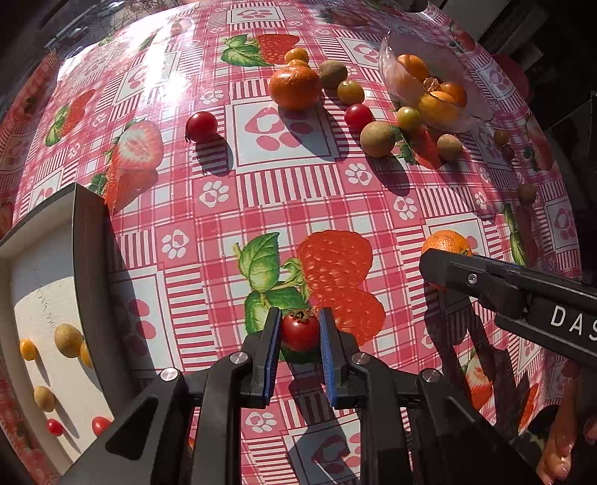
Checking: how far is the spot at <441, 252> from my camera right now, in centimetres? Close to 10.8 centimetres.
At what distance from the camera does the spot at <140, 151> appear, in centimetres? I'd estimate 13.3 centimetres.
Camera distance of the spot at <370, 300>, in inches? It's about 5.4 inches away.
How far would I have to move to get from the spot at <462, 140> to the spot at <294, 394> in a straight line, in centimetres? Roughly 27.5 centimetres in a straight line.
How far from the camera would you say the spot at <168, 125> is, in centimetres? I'd estimate 13.9 centimetres.
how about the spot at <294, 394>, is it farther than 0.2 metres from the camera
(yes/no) no
